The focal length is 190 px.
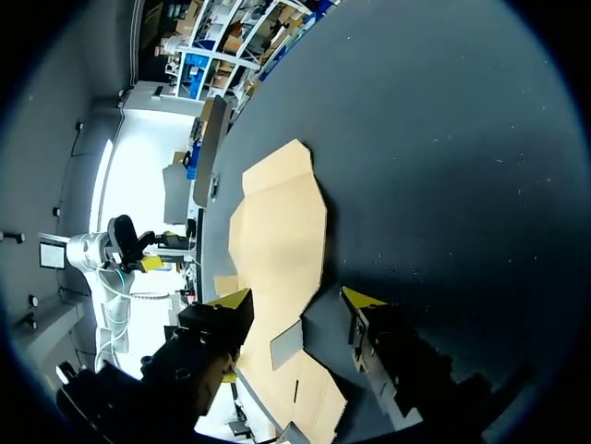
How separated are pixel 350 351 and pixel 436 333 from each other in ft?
0.228

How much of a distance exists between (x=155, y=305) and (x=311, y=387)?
3593 mm

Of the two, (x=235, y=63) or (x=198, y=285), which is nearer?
(x=198, y=285)

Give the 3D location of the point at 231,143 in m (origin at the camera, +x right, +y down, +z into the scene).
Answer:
(-0.194, -0.229, 0.515)

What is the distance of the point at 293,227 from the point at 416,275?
0.430 feet

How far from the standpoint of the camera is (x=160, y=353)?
46 millimetres

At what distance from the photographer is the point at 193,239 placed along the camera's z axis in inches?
54.65

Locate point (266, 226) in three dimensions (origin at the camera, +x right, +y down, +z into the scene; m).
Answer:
(-0.041, 0.005, 0.253)

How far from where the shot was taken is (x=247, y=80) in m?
2.166

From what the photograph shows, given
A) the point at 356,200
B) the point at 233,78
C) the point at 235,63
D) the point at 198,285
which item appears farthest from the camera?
the point at 233,78

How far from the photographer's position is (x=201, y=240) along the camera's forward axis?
1329 mm

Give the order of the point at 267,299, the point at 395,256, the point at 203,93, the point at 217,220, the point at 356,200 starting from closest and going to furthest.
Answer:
1. the point at 395,256
2. the point at 356,200
3. the point at 267,299
4. the point at 217,220
5. the point at 203,93

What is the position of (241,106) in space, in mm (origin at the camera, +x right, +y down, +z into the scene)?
(-844, -1729, 2469)

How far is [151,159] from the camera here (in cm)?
254.7

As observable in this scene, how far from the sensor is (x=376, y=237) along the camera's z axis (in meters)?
0.118

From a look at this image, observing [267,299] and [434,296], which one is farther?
[267,299]

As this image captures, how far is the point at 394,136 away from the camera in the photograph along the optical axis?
0.109 meters

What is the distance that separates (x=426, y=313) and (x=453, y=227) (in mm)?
49

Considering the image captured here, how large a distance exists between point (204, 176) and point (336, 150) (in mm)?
1860

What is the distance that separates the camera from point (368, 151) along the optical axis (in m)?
0.127

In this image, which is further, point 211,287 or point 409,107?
point 211,287

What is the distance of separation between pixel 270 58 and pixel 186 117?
2.009 metres

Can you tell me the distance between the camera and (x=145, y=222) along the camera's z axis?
8.159 ft
